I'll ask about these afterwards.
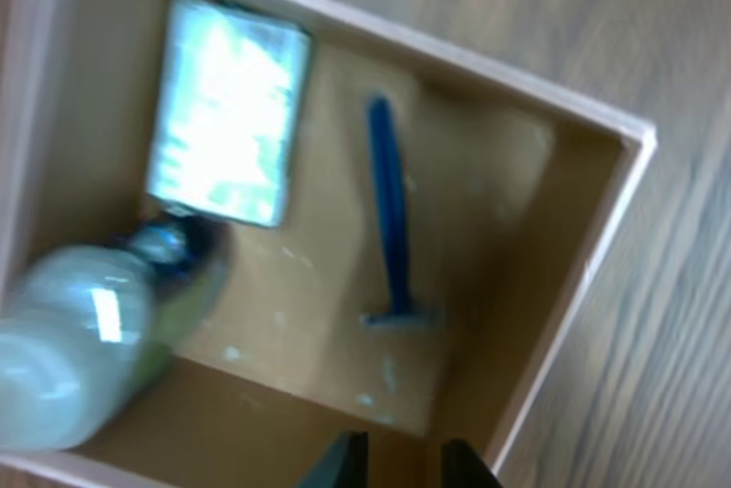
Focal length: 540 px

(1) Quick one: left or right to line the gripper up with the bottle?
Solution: Left
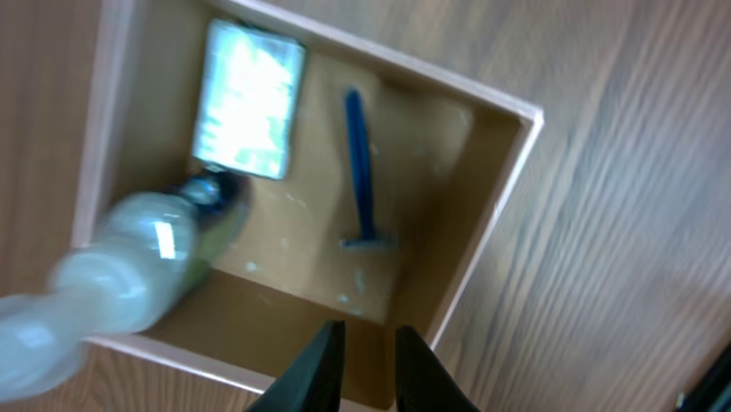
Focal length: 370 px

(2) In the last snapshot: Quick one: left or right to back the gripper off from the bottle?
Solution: Right
